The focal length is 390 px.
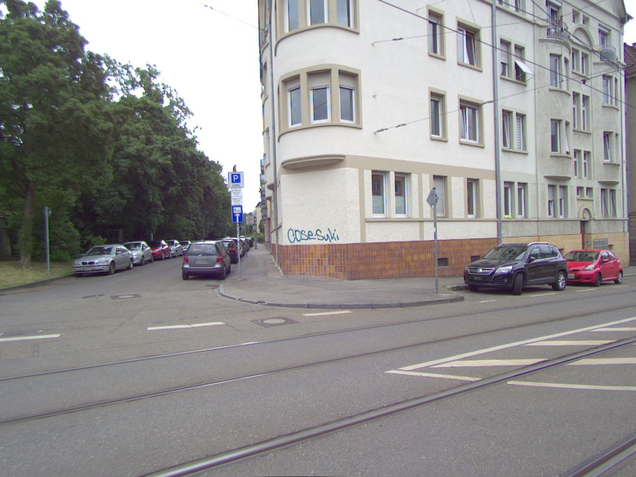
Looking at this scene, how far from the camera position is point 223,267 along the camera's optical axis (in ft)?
57.1

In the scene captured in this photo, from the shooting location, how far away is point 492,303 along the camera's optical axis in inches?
398

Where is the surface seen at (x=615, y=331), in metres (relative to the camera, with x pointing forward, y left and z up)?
(7.11, -5.21, -1.57)

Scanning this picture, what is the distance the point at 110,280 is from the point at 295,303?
365 inches

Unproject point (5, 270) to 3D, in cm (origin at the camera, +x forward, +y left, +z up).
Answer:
(1628, 1350, -131)

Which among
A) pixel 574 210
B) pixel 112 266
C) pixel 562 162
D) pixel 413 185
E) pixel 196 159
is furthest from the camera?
pixel 196 159

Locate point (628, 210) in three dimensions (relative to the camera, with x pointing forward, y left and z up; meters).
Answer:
(30.01, -22.86, 1.97)

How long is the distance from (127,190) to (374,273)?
21478mm

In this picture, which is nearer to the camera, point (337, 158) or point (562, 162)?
point (337, 158)

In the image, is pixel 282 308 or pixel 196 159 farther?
pixel 196 159

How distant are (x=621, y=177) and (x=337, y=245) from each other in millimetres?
23540

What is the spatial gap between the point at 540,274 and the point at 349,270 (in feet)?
21.3

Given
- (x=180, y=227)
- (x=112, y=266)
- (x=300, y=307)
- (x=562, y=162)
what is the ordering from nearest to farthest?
(x=300, y=307), (x=112, y=266), (x=562, y=162), (x=180, y=227)

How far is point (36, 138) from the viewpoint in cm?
1680

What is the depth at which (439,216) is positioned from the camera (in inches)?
655

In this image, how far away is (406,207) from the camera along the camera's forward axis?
52.3 feet

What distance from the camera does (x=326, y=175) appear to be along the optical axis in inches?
558

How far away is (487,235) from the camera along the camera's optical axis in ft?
60.9

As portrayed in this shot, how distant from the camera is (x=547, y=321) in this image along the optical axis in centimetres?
787

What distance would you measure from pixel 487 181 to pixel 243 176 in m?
11.5

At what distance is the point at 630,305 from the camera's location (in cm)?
992

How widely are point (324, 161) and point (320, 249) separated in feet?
10.1
